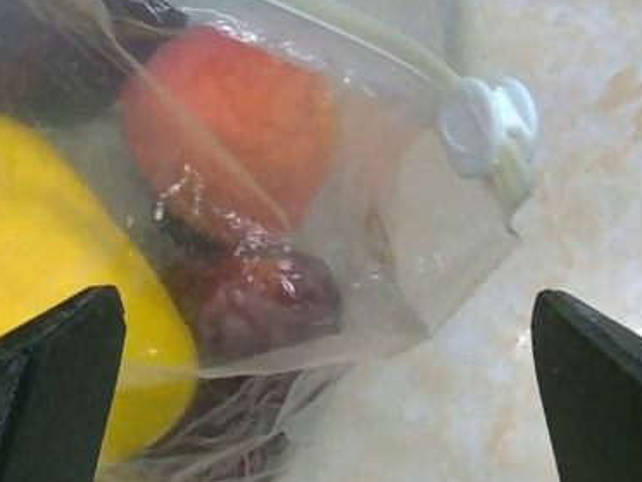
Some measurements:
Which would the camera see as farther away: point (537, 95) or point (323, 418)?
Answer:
Point (537, 95), by depth.
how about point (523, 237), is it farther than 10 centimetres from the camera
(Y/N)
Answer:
Y
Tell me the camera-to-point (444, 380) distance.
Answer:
Close to 29.4 centimetres.
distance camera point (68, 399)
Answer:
Estimated at 12.1 centimetres.
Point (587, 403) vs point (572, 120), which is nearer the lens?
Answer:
Looks like point (587, 403).
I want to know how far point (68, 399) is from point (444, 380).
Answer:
Estimated: 19.7 centimetres.
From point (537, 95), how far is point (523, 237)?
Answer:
My estimate is 7.2 centimetres.
